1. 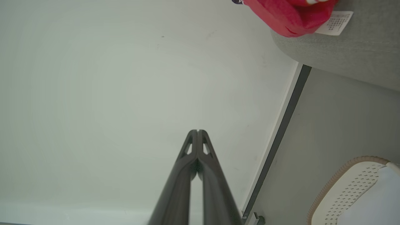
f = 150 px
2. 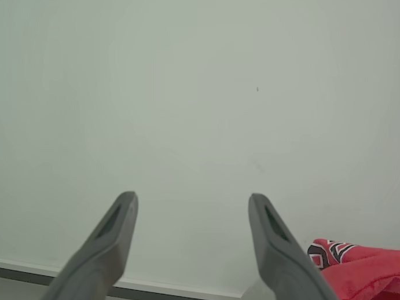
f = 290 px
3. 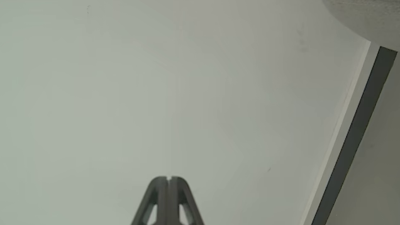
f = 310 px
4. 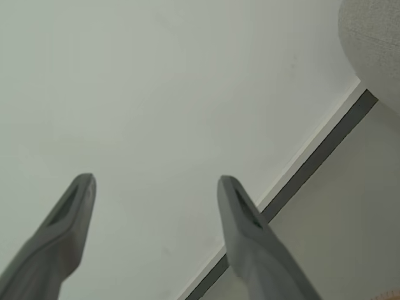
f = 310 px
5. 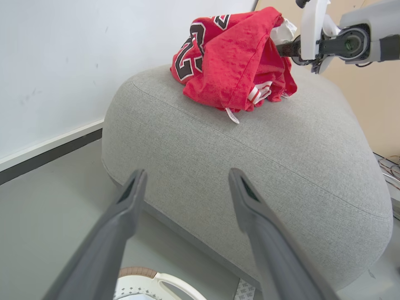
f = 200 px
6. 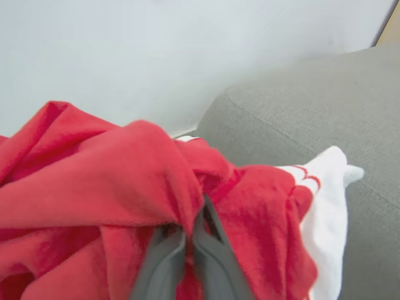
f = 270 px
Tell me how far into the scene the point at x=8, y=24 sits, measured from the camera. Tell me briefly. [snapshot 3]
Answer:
Approximately 0.558 m.
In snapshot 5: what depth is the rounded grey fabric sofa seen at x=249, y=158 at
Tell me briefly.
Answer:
Somewhere near 0.328 m.
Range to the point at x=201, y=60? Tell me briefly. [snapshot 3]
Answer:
Depth: 0.633 m.
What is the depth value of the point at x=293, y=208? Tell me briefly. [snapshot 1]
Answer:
Looks like 0.671 m.
